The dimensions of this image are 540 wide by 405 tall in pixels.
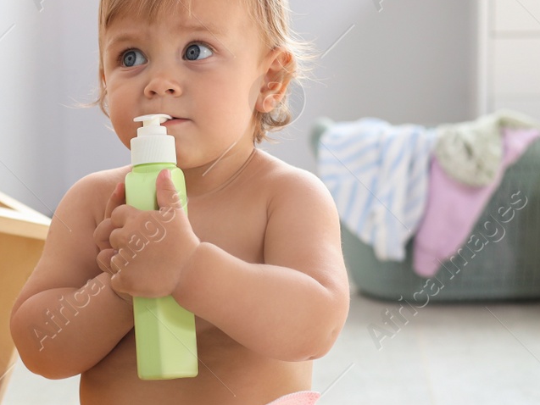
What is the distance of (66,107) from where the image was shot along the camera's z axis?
9.59 feet

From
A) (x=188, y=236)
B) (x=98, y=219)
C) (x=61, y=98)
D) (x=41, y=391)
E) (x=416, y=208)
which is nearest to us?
(x=188, y=236)

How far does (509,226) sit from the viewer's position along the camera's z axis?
214 centimetres

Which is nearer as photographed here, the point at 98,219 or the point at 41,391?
the point at 98,219

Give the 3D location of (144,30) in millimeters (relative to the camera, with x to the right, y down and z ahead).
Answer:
(-92, -125, 873)

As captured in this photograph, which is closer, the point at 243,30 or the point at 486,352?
the point at 243,30

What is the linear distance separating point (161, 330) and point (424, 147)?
141 cm

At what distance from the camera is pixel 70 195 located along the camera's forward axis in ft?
3.08

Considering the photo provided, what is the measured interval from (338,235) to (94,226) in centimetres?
19

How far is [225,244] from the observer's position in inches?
35.6

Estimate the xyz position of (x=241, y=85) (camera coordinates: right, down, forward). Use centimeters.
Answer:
(-2, -9, 89)

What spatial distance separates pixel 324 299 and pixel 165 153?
0.15 m

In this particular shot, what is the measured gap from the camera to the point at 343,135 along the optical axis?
2.19 metres

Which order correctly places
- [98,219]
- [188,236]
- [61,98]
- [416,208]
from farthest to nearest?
[61,98], [416,208], [98,219], [188,236]

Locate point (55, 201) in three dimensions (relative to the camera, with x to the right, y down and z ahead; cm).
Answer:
(-52, 0, 286)

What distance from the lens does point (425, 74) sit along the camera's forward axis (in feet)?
9.79

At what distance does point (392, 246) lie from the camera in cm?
213

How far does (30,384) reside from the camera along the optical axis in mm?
1553

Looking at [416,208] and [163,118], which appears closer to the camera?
[163,118]

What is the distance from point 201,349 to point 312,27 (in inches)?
84.9

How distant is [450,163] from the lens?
212 cm

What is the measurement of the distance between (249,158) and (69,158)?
211 cm

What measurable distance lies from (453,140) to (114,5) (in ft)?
4.32
